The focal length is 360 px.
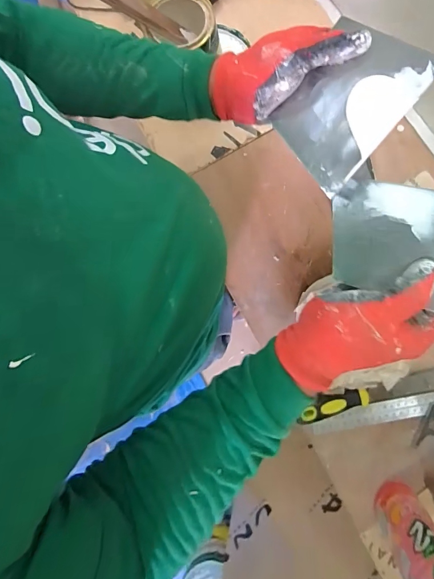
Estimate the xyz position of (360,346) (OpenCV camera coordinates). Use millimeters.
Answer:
(115, 38, 294)

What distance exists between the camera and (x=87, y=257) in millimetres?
248

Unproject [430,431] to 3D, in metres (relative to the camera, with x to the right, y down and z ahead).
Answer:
(0.300, 0.179, 0.537)

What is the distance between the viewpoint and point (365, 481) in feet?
1.848

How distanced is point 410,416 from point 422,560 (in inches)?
6.41

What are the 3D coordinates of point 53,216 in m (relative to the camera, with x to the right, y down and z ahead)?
(-0.100, -0.051, 0.229)

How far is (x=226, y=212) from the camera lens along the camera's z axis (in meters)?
0.572

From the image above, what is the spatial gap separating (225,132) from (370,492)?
22.22 inches

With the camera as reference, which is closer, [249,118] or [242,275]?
[249,118]

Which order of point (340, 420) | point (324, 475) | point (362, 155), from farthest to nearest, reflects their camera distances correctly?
point (324, 475) → point (340, 420) → point (362, 155)

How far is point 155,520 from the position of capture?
1.137 ft

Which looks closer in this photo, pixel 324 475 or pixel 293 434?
pixel 324 475

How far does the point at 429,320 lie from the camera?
11.26 inches

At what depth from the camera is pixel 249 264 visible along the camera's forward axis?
0.567m

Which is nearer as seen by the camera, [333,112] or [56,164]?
[56,164]

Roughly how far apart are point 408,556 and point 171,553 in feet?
0.842

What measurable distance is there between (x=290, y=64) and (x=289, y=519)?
1.070 meters

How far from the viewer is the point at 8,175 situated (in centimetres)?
20.6

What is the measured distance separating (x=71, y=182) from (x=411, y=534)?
501 mm

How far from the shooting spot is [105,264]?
0.259 metres

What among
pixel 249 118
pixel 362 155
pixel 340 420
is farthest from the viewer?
pixel 340 420

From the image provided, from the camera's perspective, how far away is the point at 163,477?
35.5 centimetres

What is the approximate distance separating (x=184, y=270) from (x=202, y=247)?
1.53 inches
